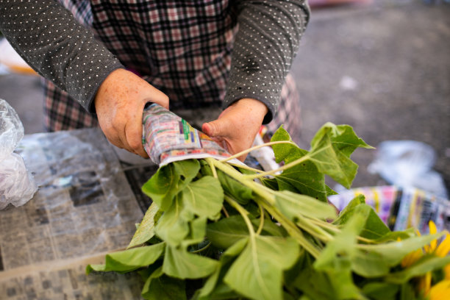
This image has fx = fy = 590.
Between the rolled newspaper bundle at column 176, row 138 and the green leaf at column 399, row 248, the one that lies farther from the camera is the rolled newspaper bundle.
Going straight from the rolled newspaper bundle at column 176, row 138 to the vegetable stem at column 254, row 148 covers 111 mm.
